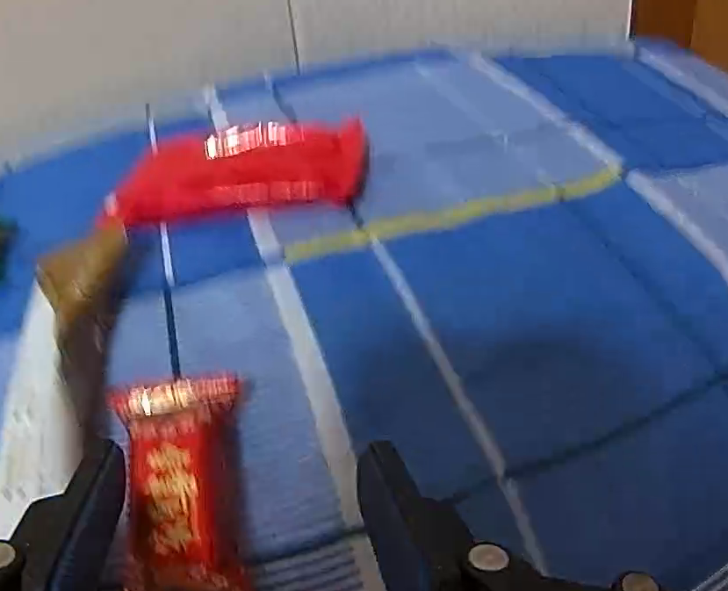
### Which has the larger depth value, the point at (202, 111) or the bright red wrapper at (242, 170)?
That would be the point at (202, 111).

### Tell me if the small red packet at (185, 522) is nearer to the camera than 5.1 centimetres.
No.

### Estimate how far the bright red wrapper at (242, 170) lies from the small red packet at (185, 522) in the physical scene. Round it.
About 15 centimetres.

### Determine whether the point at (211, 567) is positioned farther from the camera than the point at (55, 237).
No.

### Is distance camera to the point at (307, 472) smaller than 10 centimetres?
No.

